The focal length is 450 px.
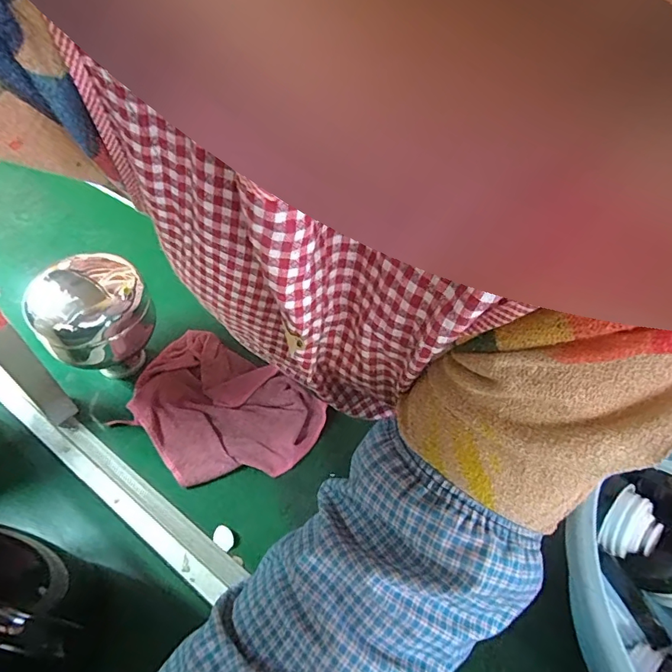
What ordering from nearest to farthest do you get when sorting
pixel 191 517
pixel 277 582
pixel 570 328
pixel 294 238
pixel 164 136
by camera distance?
1. pixel 570 328
2. pixel 294 238
3. pixel 164 136
4. pixel 277 582
5. pixel 191 517

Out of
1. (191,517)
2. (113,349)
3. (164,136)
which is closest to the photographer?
(164,136)

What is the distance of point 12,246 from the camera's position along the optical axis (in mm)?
741

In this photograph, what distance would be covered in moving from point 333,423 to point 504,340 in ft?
1.220

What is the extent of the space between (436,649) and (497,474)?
9.7cm

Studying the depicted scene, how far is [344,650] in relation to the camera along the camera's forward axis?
0.220m

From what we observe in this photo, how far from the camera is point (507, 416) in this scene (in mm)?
209

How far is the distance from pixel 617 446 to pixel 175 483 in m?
0.439

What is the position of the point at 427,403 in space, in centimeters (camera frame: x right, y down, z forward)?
(4.9, 3.6, 24.2)

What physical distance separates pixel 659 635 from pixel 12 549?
53.7cm

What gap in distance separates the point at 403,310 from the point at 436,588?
0.446 feet

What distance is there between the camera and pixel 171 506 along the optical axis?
0.480 m

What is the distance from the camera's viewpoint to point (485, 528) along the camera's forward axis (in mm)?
221

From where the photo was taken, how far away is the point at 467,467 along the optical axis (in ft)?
0.723

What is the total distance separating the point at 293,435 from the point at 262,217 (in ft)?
1.227

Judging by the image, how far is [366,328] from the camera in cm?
26.3

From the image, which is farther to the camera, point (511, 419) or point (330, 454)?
point (330, 454)

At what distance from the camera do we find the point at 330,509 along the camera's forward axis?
0.270 m

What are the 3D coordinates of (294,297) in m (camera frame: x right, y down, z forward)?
(-0.021, -0.020, 0.236)

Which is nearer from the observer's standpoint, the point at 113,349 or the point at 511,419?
the point at 511,419

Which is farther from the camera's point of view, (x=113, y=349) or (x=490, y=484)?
(x=113, y=349)

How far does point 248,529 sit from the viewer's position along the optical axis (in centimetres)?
46.6

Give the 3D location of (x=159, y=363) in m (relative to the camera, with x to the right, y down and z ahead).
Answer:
(-0.236, 0.037, 0.604)
